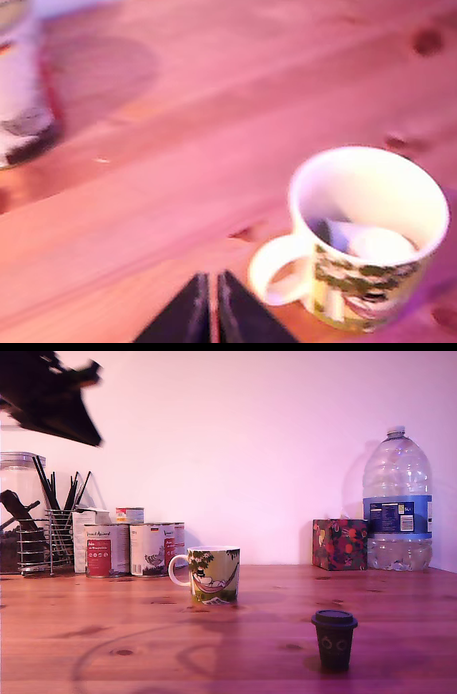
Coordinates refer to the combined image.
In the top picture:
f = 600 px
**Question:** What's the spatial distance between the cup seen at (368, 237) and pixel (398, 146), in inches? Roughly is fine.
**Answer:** Roughly 5in.

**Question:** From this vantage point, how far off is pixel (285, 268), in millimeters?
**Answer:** Roughly 345mm.

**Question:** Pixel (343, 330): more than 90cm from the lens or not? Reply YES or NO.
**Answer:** NO.

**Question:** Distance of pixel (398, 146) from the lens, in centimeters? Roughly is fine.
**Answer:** Roughly 48cm.

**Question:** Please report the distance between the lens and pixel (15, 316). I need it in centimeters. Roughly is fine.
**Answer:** Roughly 37cm.

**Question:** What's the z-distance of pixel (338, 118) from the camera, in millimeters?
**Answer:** Roughly 498mm.

